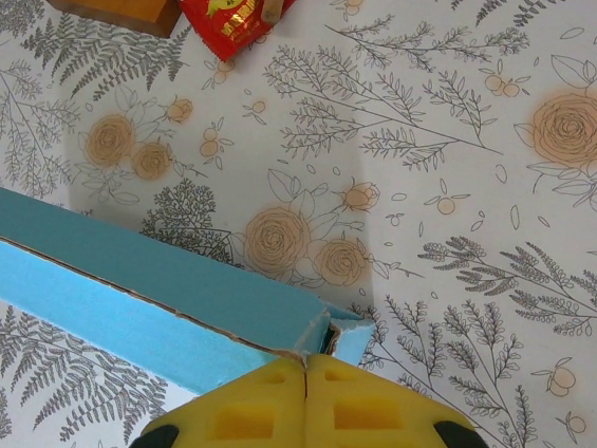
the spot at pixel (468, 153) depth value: 228 millimeters.
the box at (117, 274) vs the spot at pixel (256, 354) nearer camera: The spot at pixel (256, 354).
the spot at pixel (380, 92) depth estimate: 250 millimeters.
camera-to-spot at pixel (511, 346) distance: 203 millimeters.
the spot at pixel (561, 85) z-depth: 224 millimeters.
